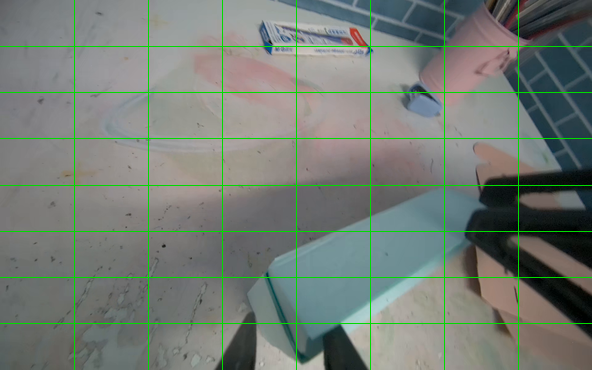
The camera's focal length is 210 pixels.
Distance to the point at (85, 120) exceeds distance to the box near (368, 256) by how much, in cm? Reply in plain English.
The point at (85, 120) is more remote from the camera than the box near (368, 256) by 10.3 centimetres.
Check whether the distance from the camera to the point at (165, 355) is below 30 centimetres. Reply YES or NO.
YES
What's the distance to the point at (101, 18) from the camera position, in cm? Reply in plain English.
The point at (101, 18) sits 25.5 centimetres from the camera.
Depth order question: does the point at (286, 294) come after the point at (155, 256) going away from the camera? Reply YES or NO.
NO
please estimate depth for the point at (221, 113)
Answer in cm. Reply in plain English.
The point at (221, 113) appears at a camera distance of 25.3 centimetres.
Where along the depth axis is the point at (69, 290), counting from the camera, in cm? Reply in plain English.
The photo places the point at (69, 290) at a depth of 15.9 centimetres.
